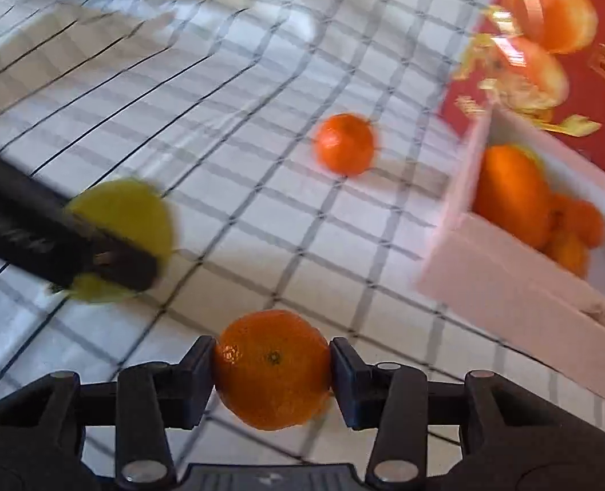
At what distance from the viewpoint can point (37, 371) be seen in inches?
6.72

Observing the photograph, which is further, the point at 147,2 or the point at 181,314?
the point at 147,2

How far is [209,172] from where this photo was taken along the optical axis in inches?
11.61

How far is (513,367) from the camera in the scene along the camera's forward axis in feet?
0.793

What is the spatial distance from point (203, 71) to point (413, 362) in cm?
33.8

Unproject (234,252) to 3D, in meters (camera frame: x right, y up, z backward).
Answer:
(-0.040, -0.004, -0.251)

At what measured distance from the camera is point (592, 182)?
0.339 meters

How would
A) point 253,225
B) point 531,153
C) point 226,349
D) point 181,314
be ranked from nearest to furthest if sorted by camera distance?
1. point 226,349
2. point 181,314
3. point 253,225
4. point 531,153

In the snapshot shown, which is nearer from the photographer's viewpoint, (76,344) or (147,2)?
(76,344)

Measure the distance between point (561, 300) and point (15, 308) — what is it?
1.002 ft

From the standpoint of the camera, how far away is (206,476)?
5.5 cm

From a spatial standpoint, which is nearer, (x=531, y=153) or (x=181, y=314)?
(x=181, y=314)

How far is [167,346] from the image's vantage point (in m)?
0.201

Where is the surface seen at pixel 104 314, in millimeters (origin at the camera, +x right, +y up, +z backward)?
(-102, -36, -202)

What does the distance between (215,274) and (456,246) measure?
0.137m

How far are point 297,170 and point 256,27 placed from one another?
20.8 cm

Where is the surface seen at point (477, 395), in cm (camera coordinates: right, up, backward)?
(3.6, -3.1, -7.9)

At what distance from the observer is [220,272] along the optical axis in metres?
0.239

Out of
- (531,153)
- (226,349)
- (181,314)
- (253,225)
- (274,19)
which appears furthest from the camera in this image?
(274,19)

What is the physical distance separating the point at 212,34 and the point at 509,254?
0.378m

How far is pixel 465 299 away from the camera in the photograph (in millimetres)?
251

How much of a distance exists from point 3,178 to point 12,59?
0.343 m

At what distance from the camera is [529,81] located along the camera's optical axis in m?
0.341
